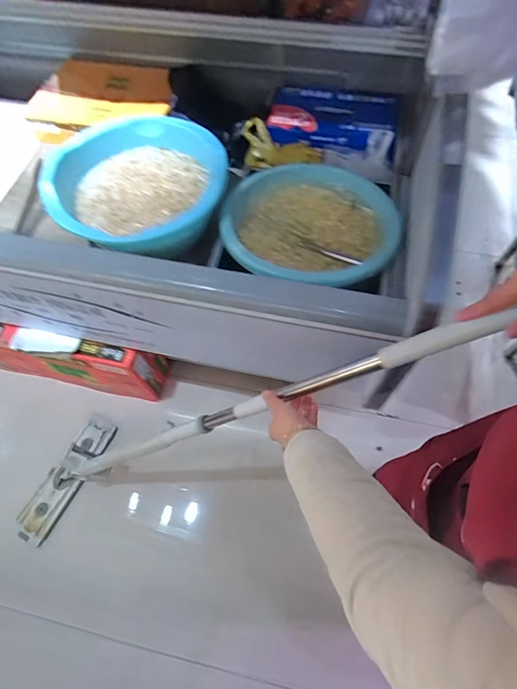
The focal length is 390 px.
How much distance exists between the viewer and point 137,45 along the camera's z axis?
1099 millimetres

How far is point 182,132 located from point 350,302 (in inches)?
22.84

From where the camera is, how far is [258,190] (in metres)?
0.917

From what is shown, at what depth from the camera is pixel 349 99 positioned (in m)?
1.044

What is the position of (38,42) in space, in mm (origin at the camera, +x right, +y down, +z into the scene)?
(-652, -895, 1152)

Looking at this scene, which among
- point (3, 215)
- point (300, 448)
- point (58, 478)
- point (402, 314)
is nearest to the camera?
point (300, 448)

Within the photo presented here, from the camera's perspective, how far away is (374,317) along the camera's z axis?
0.701m

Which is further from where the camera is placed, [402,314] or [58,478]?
[58,478]

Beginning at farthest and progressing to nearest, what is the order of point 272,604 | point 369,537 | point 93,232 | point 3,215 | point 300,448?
point 272,604
point 3,215
point 93,232
point 300,448
point 369,537

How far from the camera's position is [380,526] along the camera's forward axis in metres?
0.368

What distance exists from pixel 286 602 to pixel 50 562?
68.6cm

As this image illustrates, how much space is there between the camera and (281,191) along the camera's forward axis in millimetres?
925

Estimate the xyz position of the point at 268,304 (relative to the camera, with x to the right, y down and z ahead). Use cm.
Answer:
(1.8, -7.5, 72.9)

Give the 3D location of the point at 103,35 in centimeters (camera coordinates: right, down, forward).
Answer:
(-43.5, -87.1, 109.3)

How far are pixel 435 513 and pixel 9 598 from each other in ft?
3.918

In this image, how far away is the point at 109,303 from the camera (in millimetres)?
881

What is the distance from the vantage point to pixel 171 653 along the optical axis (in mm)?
1032

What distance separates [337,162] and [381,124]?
156 mm

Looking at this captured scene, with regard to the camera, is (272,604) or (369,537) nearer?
(369,537)

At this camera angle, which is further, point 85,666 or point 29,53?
point 29,53

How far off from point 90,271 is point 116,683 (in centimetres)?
105.9

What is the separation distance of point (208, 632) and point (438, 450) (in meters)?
0.894

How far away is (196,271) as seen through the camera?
73.8 cm
